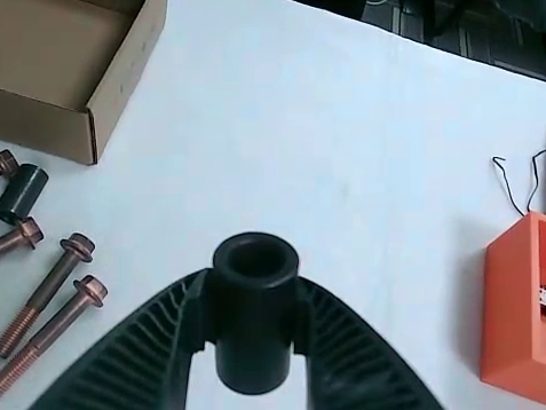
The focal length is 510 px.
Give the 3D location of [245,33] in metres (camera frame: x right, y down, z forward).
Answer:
(-0.023, -0.145, 0.439)

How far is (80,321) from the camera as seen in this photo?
281mm

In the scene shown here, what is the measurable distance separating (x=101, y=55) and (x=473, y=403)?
0.348 meters

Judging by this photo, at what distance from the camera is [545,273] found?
0.360m

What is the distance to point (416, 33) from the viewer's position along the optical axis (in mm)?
1626

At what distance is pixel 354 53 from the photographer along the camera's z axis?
455mm

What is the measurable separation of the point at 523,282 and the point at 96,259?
25.4 centimetres

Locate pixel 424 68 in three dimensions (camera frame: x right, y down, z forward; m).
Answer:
(0.135, -0.122, 0.465)

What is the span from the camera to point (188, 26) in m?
0.428

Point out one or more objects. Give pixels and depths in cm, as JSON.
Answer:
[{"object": "held sleeve", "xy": [254, 328], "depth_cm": 13.0}]

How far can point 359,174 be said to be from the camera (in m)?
0.381

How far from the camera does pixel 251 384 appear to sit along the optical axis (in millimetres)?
142

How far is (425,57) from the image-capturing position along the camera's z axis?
472mm

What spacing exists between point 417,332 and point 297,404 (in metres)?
0.092

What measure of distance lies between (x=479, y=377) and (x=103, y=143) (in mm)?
281

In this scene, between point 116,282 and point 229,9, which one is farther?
point 229,9

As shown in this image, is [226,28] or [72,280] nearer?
[72,280]

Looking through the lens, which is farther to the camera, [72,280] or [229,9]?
[229,9]
